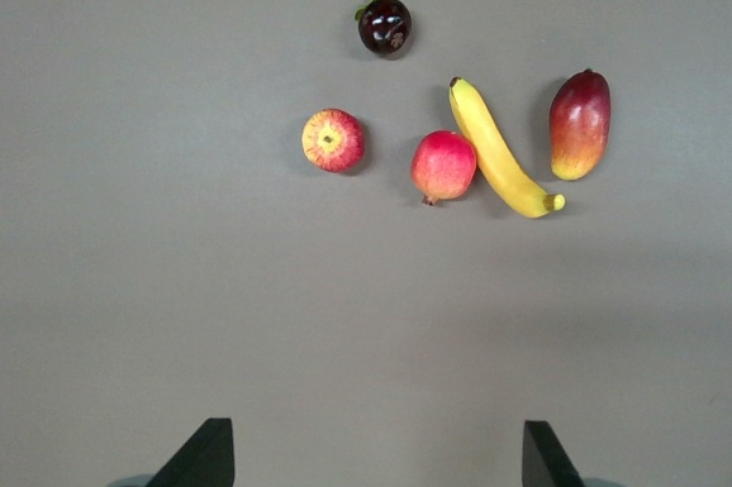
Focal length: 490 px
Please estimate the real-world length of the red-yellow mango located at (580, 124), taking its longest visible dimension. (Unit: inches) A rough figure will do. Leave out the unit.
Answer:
5
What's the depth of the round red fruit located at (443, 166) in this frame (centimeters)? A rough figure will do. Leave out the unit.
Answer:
54
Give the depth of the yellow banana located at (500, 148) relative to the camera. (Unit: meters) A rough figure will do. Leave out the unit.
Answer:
0.57
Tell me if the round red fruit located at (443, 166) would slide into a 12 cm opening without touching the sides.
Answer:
Yes.
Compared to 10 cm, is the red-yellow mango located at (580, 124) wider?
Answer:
No.
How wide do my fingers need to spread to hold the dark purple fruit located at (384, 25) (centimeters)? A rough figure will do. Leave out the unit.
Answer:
6
